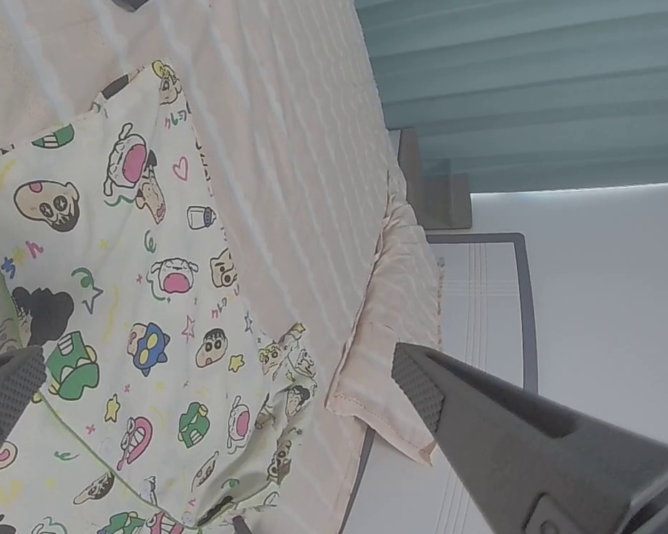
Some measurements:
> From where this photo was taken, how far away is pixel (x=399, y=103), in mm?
1531
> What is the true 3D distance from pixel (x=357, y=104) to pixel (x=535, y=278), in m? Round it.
0.92
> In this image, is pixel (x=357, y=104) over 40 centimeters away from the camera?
yes
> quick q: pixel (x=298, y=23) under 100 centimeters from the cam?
yes
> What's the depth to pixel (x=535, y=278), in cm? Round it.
134
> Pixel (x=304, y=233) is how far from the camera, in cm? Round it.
60
